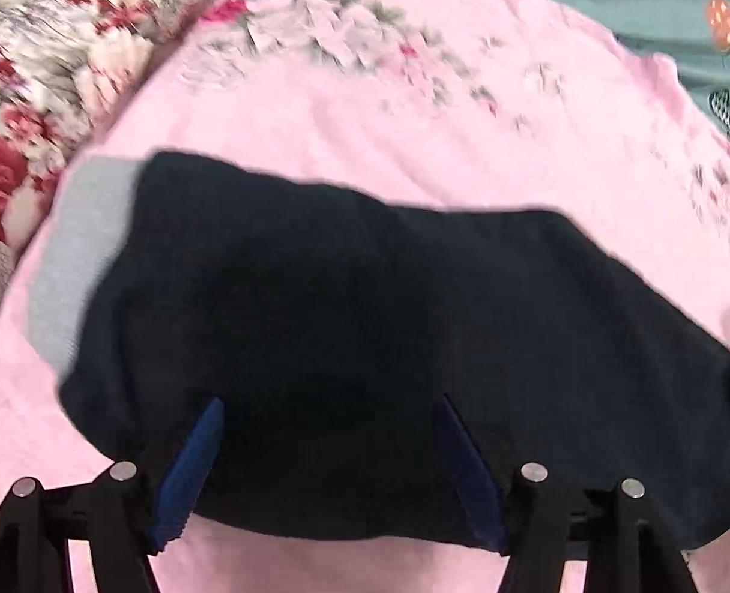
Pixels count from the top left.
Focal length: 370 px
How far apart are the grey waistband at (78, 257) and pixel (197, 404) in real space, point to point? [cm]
I'd say 7.6 centimetres.
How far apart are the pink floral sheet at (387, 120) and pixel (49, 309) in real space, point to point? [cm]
I'd say 23.0 centimetres.
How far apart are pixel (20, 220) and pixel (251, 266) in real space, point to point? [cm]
I'd say 15.7 centimetres.
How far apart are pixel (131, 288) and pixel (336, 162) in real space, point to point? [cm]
I'd say 14.2 centimetres.
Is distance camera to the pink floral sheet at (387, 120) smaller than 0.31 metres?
Yes
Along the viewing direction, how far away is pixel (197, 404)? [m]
0.113 metres or so.
